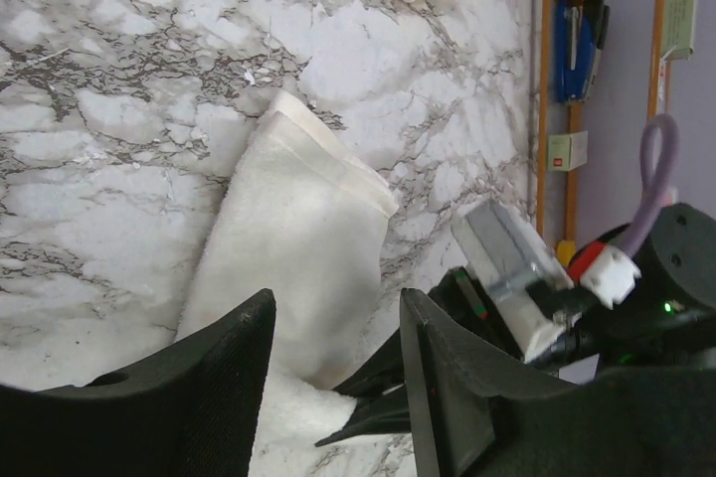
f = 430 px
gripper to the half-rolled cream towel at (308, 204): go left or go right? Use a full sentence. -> Measured against the claw, the half-rolled cream towel at (308, 204) lies left.
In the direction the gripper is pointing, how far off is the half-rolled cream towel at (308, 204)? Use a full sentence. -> Moving straight along its axis, the tool tip reaches the level of the half-rolled cream towel at (308, 204) after 0.126 meters.
